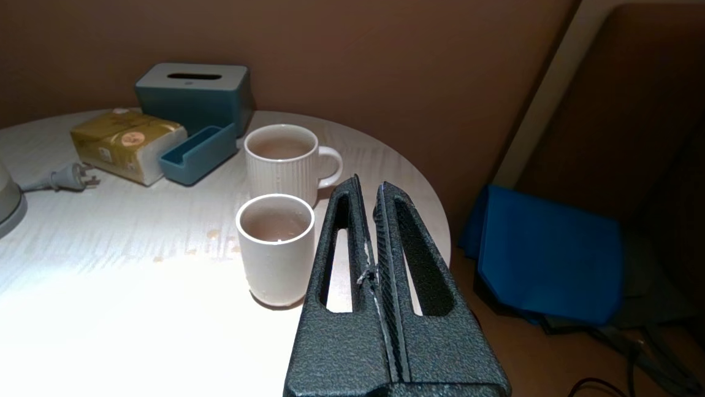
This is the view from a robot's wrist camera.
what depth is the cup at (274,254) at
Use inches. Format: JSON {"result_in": 13.6}
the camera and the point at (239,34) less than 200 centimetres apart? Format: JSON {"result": true}
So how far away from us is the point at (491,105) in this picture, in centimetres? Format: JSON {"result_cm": 80.9}
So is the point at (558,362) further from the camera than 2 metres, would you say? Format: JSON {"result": false}
